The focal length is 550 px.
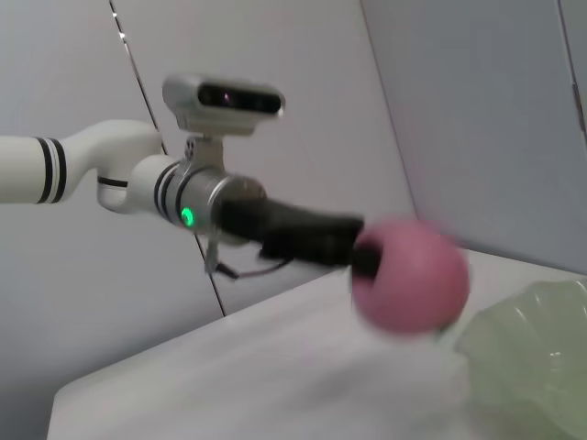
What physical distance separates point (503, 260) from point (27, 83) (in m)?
0.672

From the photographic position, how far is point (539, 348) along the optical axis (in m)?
0.474

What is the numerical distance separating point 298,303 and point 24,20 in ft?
1.747

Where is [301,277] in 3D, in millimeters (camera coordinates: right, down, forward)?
(3, 94, 921)

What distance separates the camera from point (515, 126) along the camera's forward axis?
653 mm

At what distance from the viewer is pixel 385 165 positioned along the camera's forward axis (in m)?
0.941

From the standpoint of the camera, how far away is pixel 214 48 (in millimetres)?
819

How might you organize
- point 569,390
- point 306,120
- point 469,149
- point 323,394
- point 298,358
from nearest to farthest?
point 569,390 < point 323,394 < point 298,358 < point 469,149 < point 306,120

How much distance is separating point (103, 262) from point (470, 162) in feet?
1.755

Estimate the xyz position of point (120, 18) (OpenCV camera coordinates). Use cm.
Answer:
(-24.6, -27.9, 77.2)

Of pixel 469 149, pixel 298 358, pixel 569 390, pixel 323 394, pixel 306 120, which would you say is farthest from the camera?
pixel 306 120

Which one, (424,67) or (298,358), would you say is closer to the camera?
(298,358)

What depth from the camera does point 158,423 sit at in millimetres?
590

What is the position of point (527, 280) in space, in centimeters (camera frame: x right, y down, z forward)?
(27.0, 7.0, 66.3)

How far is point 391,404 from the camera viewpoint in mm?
496

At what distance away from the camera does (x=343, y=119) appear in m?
0.905

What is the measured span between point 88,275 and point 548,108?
631mm

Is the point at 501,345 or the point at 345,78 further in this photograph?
the point at 345,78

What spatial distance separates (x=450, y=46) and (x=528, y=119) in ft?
0.499

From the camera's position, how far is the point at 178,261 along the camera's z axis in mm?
844

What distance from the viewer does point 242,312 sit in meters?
0.852

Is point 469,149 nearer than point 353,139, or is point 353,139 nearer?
point 469,149

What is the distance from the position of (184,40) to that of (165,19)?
0.037 m
